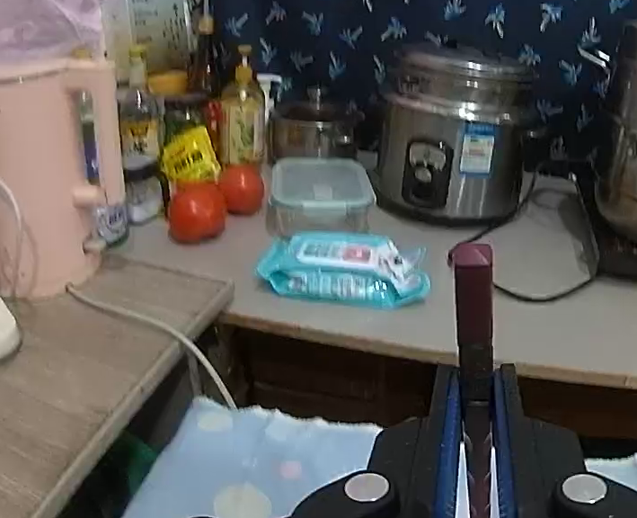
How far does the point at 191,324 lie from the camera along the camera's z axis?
21.74 inches

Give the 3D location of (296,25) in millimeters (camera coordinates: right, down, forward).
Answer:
(-66, -475, 1079)

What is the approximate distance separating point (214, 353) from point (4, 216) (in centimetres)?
36.1

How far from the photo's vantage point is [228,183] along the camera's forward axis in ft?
2.741

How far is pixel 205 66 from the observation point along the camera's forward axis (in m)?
0.991

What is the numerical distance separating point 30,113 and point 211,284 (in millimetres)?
277

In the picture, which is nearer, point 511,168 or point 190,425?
point 190,425

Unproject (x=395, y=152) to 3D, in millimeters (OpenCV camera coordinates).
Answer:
(113, -160, 815)

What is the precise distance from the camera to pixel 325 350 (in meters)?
0.729

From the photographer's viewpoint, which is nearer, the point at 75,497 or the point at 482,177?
the point at 75,497

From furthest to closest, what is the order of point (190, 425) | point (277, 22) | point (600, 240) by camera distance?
point (277, 22) → point (600, 240) → point (190, 425)

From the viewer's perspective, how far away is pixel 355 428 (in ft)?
1.579

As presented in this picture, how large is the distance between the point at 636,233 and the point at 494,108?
277 mm

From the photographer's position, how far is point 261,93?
985 mm

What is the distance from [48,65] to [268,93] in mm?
605

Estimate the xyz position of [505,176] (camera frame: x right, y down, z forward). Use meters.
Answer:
(0.283, -0.127, 0.804)

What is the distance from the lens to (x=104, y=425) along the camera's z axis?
419 millimetres

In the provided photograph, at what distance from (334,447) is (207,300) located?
21.9 cm

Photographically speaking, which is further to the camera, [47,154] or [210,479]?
[47,154]

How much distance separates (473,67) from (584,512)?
0.757m

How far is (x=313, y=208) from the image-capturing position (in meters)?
0.735

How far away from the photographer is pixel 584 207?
85.7 cm

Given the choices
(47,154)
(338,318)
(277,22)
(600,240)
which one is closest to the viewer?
(47,154)
